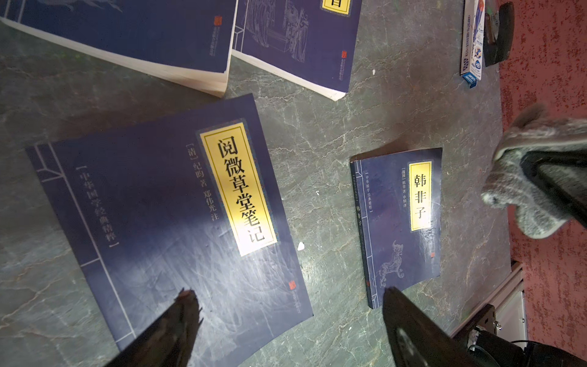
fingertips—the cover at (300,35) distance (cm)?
Roughly 22.8cm

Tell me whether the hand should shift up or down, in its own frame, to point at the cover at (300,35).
Up

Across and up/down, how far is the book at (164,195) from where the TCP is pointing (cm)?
8.4cm left, 1.9cm up

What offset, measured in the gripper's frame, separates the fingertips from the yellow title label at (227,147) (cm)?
4.5cm left, 4.3cm up, 7.7cm forward

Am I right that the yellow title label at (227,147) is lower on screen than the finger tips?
No

